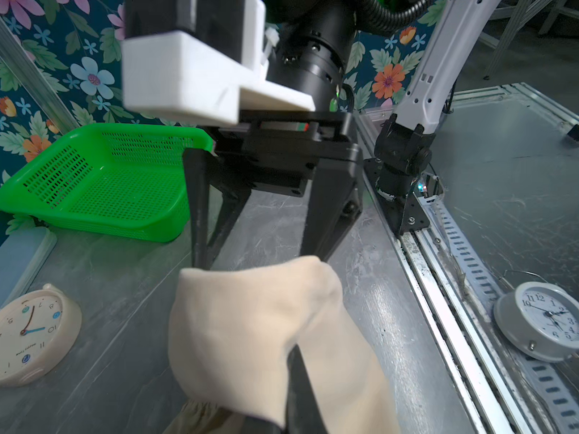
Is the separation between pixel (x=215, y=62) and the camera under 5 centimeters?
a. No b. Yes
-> a
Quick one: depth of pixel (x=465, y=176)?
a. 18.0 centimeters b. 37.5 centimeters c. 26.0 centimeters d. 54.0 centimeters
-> d
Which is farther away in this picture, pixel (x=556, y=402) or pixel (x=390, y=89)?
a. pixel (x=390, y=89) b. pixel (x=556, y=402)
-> a
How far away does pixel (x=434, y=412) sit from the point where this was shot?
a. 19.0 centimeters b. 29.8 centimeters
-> b
